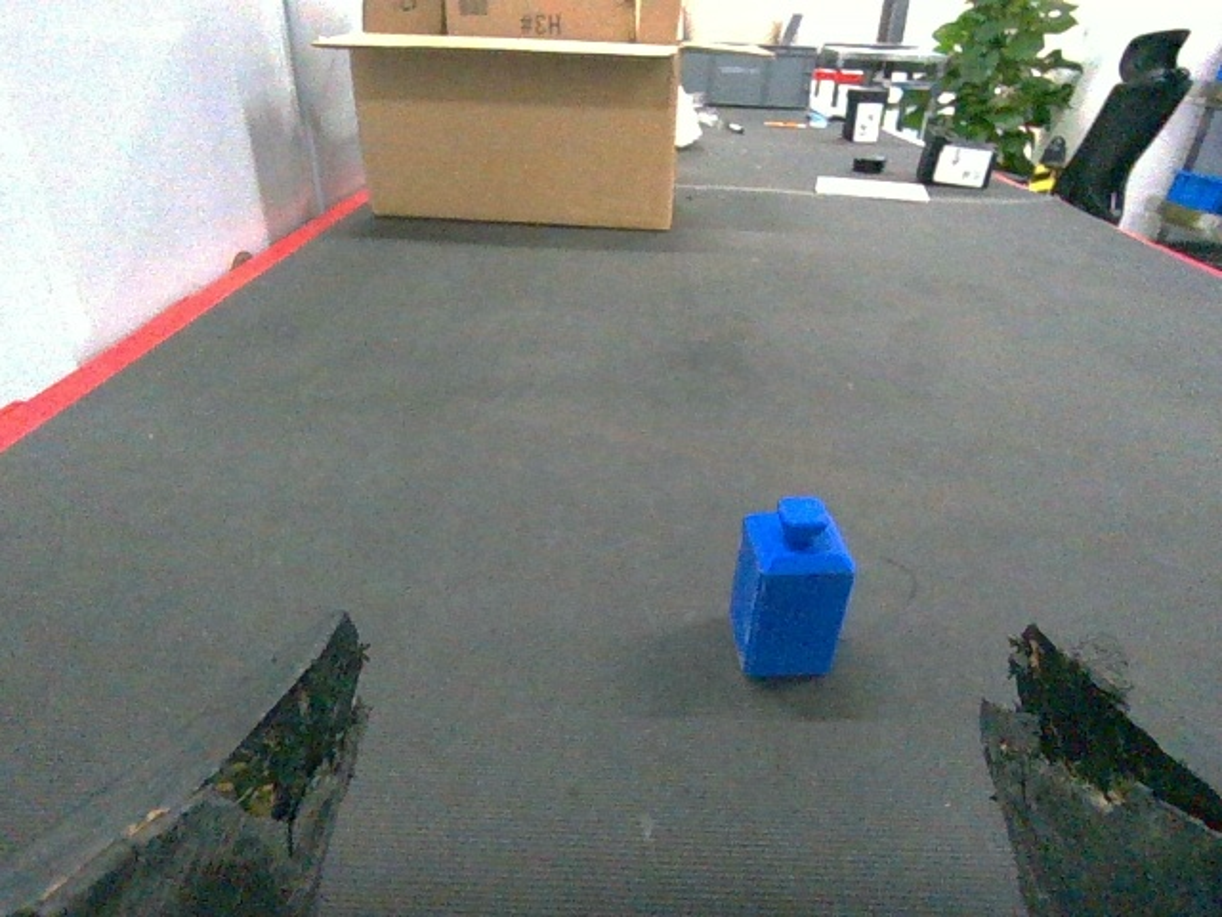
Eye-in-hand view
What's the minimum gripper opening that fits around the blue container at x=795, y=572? 0.056 m
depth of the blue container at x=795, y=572 0.356 m
